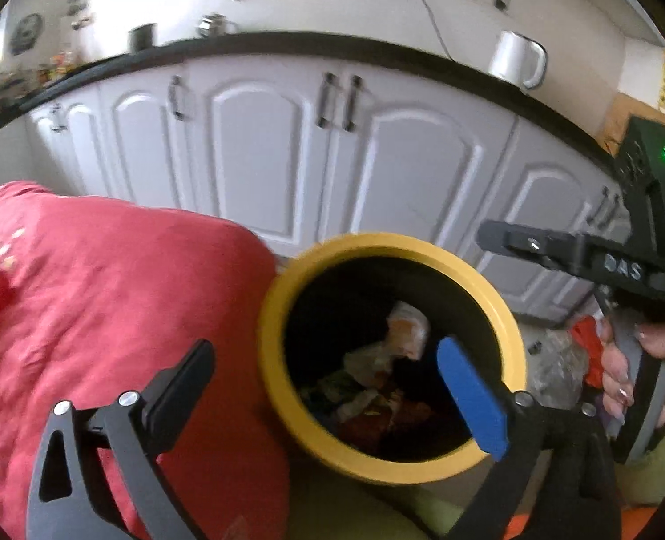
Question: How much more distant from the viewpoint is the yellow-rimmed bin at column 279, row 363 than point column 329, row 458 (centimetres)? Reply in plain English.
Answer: Looks like 5.1 cm.

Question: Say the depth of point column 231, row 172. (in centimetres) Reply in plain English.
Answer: I'd say 68.5 cm.

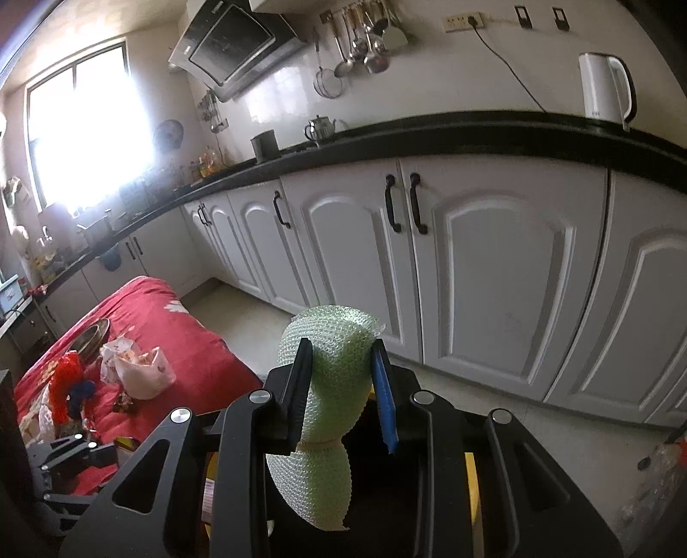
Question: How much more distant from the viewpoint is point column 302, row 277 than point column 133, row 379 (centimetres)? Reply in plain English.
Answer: Looks like 73.7 cm.

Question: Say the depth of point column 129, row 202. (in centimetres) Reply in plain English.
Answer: I'd say 156.7 cm.

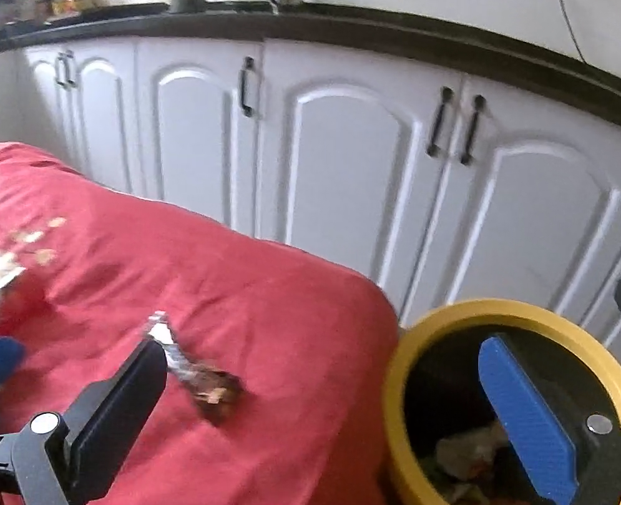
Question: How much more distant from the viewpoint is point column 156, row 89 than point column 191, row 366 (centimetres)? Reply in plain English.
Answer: Looks like 66.9 cm.

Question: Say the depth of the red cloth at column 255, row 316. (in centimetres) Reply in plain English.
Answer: I'd say 25.5 cm.

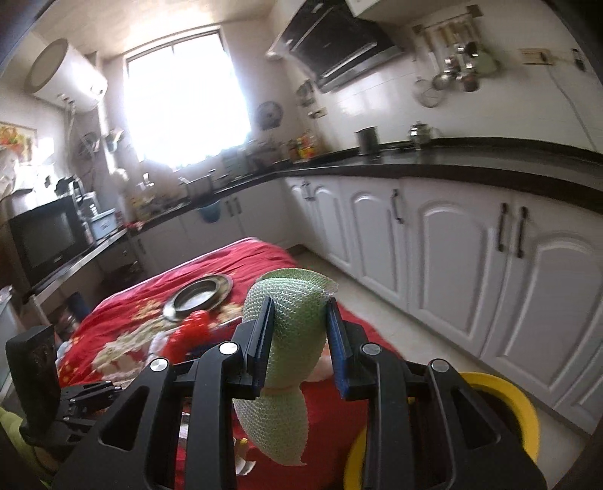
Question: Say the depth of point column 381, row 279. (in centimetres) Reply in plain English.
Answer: I'd say 106.0 cm.

